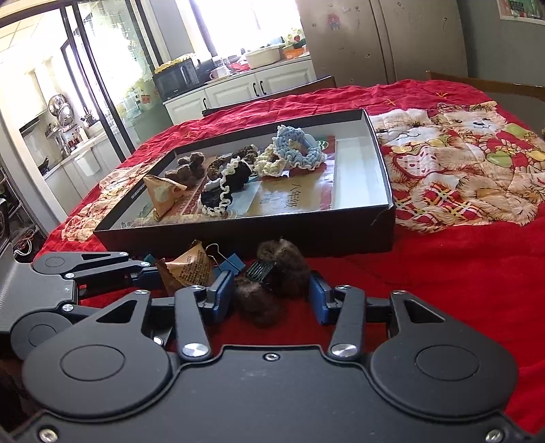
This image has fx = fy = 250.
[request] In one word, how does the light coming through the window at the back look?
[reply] Bright
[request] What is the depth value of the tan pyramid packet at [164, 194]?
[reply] 0.290 m
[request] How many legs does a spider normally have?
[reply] Eight legs
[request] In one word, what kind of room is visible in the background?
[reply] Kitchen
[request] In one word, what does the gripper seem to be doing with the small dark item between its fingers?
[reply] Grasping
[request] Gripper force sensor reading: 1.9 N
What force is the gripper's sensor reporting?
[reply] 1.9 N
